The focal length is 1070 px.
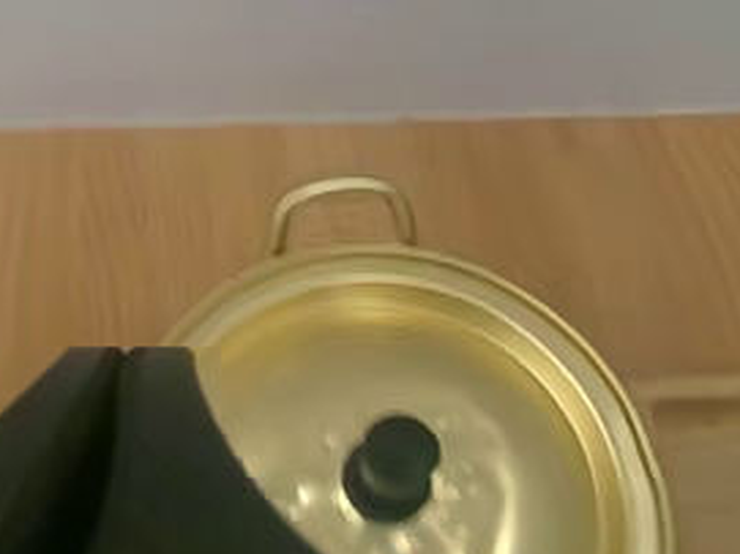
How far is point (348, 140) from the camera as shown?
506 mm

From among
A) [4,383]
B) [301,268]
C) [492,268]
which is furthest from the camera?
[492,268]

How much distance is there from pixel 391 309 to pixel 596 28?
180 millimetres

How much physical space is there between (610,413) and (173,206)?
0.689ft

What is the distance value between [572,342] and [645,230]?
143 mm

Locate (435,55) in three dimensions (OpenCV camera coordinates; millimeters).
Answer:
(29, -100, 479)

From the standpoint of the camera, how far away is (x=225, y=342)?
0.36 m

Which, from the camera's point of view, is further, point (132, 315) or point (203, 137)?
point (203, 137)

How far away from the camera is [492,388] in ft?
1.21

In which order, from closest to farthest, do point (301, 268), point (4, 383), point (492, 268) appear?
point (301, 268) < point (4, 383) < point (492, 268)

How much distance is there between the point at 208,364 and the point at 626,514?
0.14 m

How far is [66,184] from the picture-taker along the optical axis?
471 mm

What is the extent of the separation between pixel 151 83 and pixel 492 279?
0.19 m

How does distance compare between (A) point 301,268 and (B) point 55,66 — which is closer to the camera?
(A) point 301,268

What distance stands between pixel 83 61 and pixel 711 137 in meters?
0.30

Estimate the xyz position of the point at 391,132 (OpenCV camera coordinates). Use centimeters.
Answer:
(1.0, -7.0, 51.1)

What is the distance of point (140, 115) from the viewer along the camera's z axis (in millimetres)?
490

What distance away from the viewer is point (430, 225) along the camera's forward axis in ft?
1.60

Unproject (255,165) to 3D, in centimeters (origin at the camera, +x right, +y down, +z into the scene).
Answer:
(-5.4, -5.2, 49.1)

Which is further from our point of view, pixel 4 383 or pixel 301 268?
pixel 4 383

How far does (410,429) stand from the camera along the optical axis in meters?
0.33

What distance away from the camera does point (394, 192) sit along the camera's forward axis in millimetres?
383

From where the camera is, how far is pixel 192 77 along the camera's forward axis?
1.543 feet
